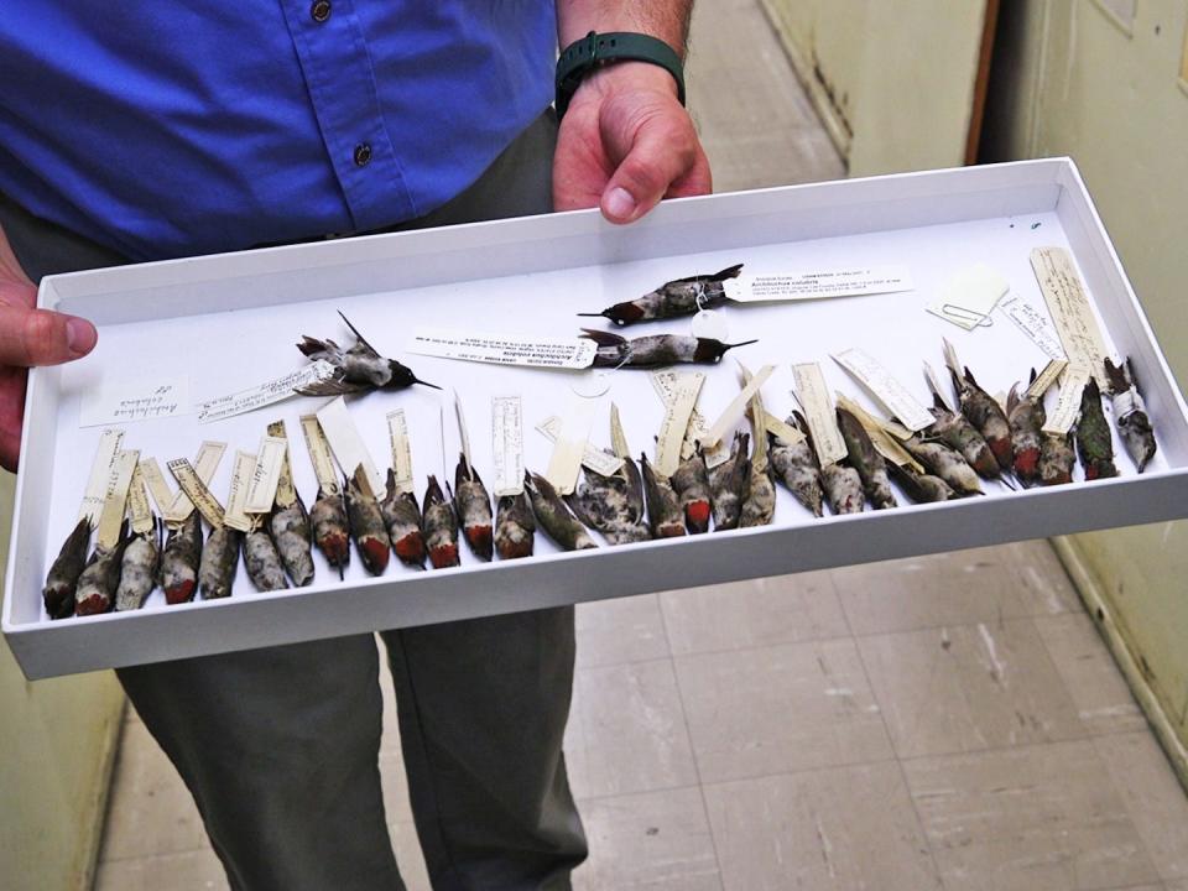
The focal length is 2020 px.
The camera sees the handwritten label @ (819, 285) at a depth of 110 cm.
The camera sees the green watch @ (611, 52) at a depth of 115 cm.
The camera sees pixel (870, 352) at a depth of 107 cm.
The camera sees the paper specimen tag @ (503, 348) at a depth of 108 cm.
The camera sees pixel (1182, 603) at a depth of 148 cm.
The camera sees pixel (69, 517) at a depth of 101 cm.
